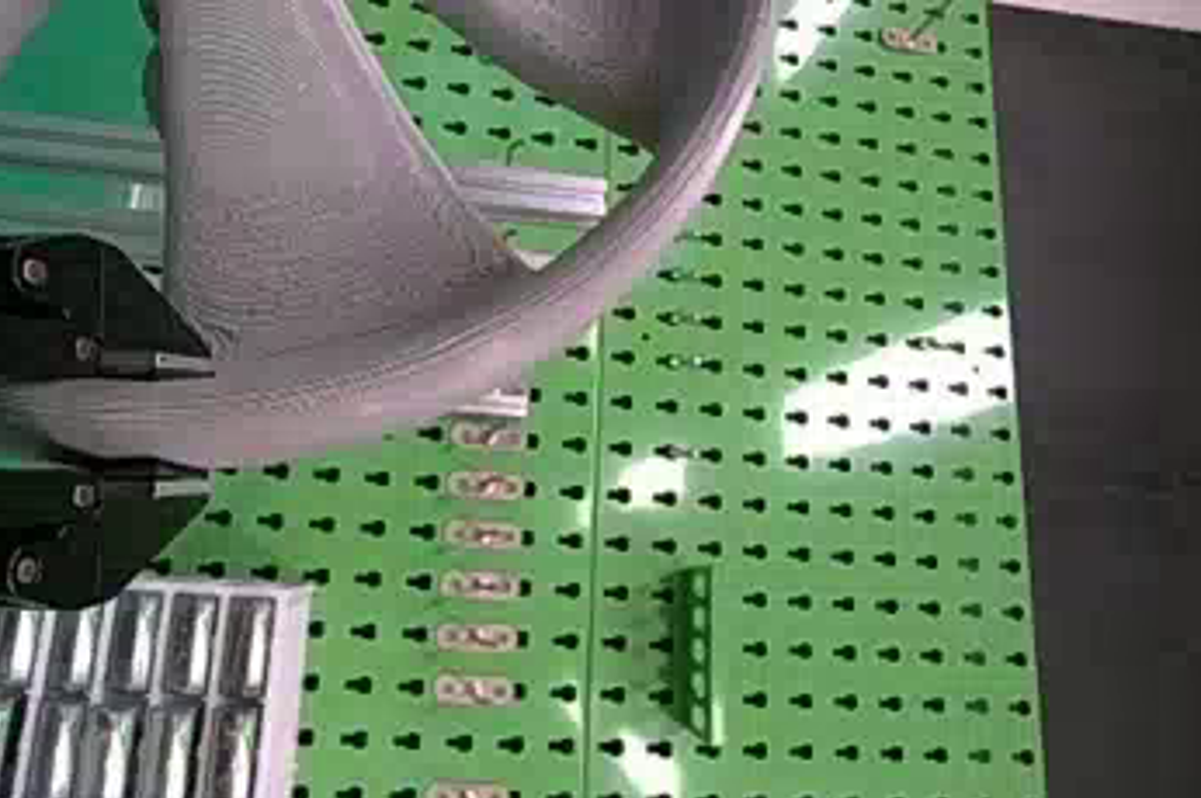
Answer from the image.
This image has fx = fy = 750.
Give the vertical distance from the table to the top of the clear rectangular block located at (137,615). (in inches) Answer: 3.0 inches
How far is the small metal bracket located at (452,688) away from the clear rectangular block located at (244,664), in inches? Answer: 9.2 inches
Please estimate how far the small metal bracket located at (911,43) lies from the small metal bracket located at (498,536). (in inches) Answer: 32.1 inches
